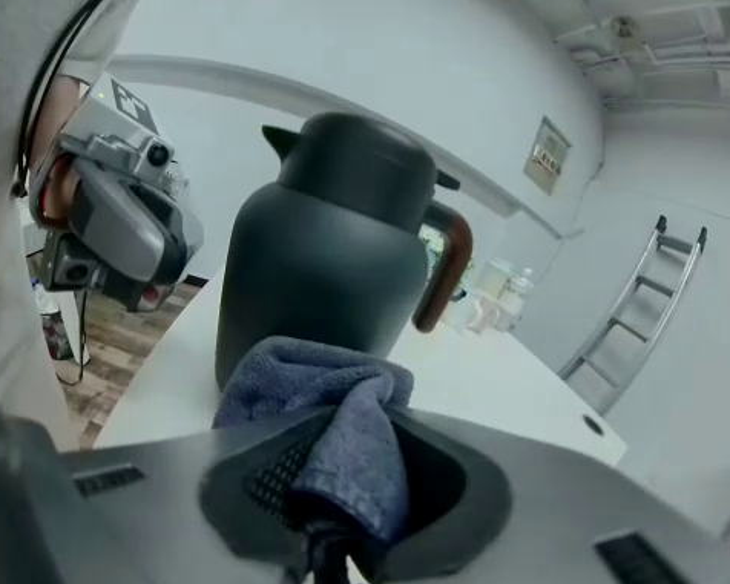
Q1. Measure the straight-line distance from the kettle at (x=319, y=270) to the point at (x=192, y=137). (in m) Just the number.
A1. 1.78

